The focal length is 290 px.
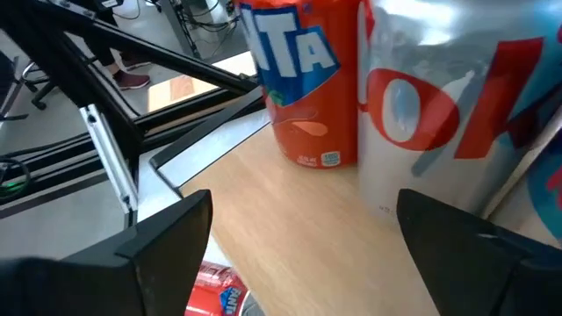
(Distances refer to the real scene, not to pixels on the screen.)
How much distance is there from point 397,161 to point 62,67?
0.391 meters

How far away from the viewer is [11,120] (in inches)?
96.49

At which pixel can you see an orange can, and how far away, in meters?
[302, 79], 0.126 meters

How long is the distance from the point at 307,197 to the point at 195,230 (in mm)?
98

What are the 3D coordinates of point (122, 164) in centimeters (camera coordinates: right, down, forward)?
(-22.0, 1.1, 39.4)

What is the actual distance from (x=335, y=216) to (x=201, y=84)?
1.540 ft

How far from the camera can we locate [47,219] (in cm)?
157.4

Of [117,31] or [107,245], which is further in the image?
[117,31]

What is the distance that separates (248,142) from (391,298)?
0.134 m

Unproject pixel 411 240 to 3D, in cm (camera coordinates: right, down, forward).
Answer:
(4.7, 3.0, 10.1)

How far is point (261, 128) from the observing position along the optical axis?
21.8 cm

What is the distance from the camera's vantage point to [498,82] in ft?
0.237

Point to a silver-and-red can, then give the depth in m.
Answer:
(440, 104), 0.083 m

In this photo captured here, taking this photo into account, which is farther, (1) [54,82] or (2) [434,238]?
(1) [54,82]

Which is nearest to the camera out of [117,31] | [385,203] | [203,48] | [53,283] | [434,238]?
[53,283]

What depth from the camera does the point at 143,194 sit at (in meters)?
0.404

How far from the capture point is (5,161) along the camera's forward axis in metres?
0.467

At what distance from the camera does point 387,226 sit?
153mm

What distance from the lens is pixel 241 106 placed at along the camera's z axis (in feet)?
0.667
